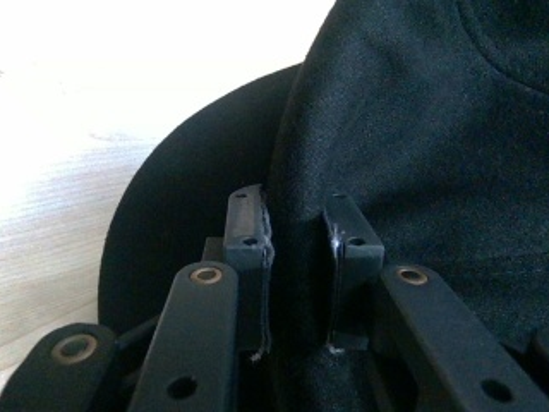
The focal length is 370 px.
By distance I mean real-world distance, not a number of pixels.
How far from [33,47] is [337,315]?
0.800ft

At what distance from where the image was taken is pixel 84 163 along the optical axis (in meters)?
0.22

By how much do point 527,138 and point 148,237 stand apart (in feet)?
0.59

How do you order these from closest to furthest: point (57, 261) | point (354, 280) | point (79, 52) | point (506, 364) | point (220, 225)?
point (506, 364), point (354, 280), point (220, 225), point (57, 261), point (79, 52)

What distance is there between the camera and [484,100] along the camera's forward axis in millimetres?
182

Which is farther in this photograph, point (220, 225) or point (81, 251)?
point (81, 251)

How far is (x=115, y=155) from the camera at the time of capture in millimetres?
235

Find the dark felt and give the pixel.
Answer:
[301,258]

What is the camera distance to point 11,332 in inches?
7.29

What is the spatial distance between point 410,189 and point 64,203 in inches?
7.48

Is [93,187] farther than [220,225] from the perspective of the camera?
Yes

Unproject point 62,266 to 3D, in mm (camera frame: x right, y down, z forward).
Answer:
(-121, 35, 205)

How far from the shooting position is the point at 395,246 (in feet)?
0.56

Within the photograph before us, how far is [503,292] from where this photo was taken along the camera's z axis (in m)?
0.18

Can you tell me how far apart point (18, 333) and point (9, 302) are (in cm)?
1.7

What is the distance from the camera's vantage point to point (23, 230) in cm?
19.7

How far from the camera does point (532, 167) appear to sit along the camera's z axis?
0.18m

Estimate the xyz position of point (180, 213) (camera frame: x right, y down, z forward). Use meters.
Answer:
(-0.034, 0.003, 0.133)
